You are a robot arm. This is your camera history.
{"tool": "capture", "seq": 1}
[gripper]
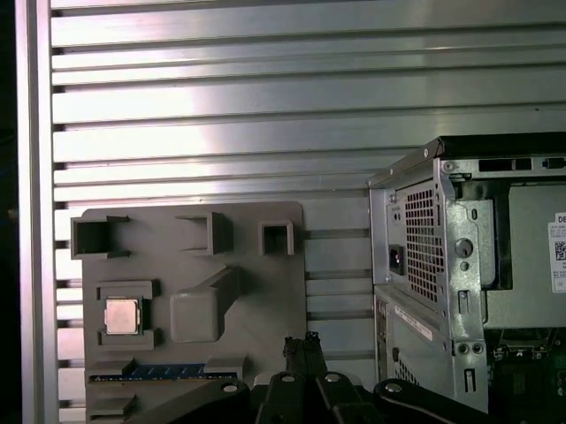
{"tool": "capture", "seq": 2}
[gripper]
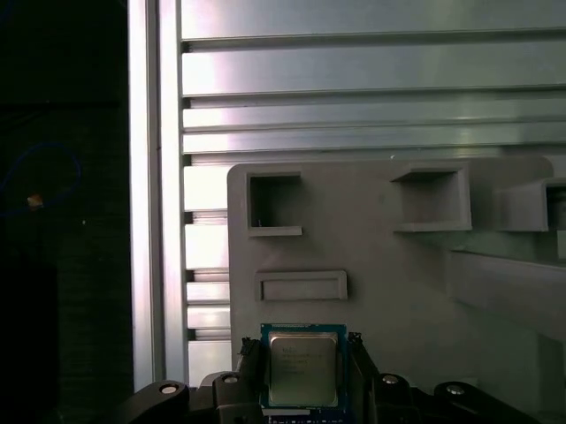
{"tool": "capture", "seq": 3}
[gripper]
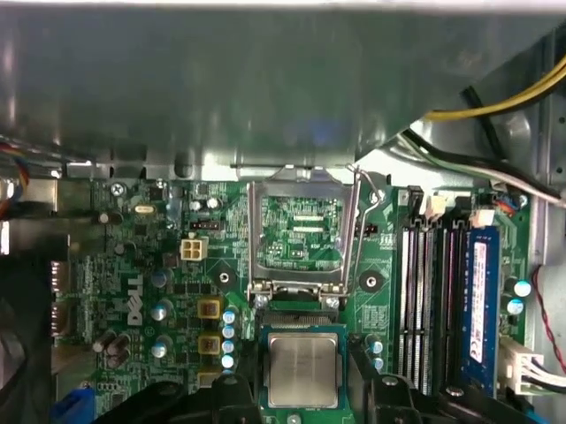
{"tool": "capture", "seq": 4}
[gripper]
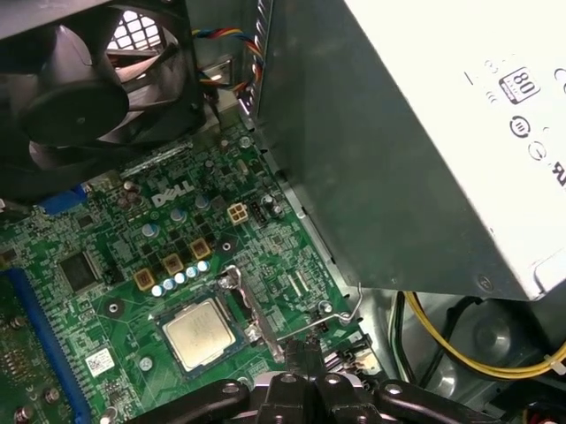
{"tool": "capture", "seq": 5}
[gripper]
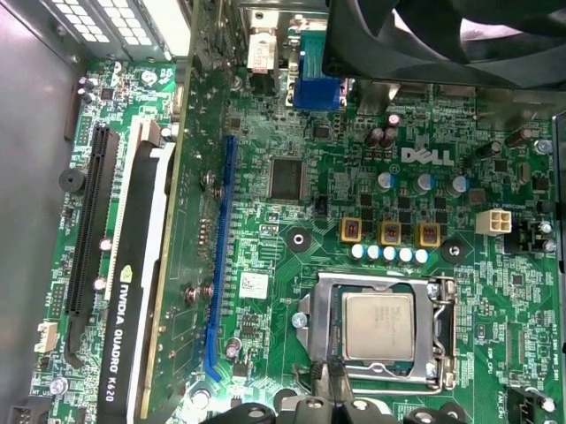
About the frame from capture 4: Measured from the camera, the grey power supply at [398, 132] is 10.6 cm away.
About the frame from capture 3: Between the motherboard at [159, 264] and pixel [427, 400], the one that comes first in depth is pixel [427, 400].
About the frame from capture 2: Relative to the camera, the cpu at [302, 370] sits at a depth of 13.8 cm.
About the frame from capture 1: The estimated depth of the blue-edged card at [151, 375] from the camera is 31.8 cm.
